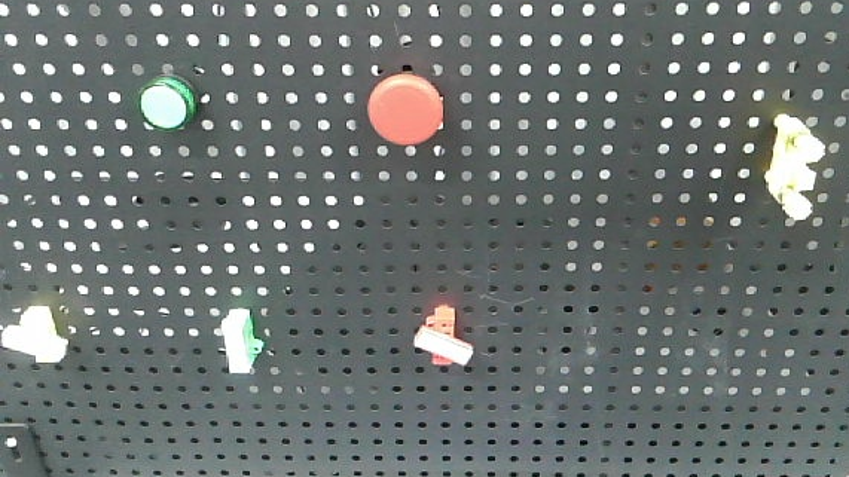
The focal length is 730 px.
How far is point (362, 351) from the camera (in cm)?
47.3
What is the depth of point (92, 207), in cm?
43.0
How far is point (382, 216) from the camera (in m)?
0.430
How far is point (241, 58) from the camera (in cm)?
38.7
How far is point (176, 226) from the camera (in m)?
0.435
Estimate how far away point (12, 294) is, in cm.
46.1
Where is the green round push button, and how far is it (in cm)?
(167, 103), 38.7 cm
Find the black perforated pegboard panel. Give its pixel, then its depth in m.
(339, 177), 0.417 m
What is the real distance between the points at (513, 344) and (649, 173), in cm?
14.3
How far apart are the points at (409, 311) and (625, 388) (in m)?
0.154
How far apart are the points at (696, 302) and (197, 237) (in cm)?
30.8
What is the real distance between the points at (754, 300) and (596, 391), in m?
0.118
